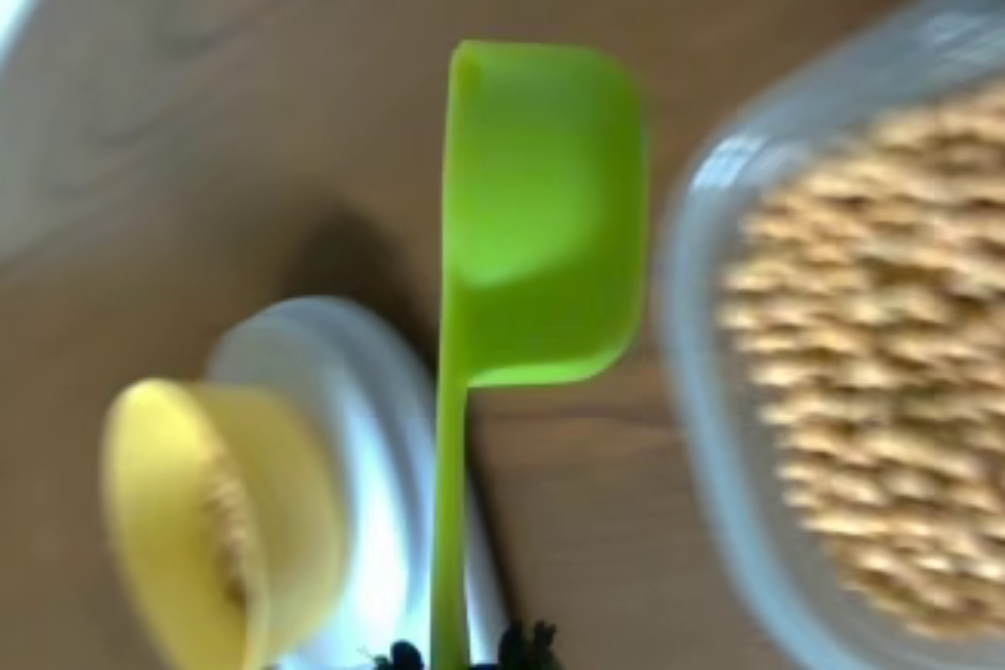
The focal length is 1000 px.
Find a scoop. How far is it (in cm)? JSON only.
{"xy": [542, 145], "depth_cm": 11.3}
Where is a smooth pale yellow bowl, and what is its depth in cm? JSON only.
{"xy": [213, 428], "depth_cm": 33.4}
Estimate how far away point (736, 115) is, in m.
0.257
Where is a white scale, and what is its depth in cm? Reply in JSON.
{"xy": [315, 348], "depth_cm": 36.1}
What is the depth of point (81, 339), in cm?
63.3
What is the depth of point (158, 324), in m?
0.542
